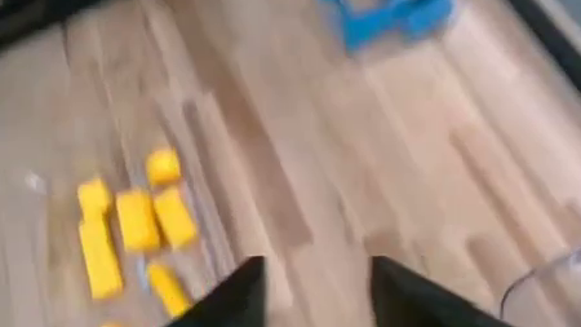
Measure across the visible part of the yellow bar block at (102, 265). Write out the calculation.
Real size ≈ 9.1 cm
Endpoints: (93, 219), (108, 296)
Size in pixels = √((108 - 93)² + (296 - 219)²) = 78 px
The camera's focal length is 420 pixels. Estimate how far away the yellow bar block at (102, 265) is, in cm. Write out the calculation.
Depth = focal length × real size / size in pixels = 420 × 9.1 / 78 = 49.0 cm
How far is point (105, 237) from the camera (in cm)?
47.0
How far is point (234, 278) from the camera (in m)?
0.090
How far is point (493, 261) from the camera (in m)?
0.408
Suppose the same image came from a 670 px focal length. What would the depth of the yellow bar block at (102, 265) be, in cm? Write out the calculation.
Depth = focal length × real size / size in pixels = 670 × 9.1 / 78 = 78.2 cm
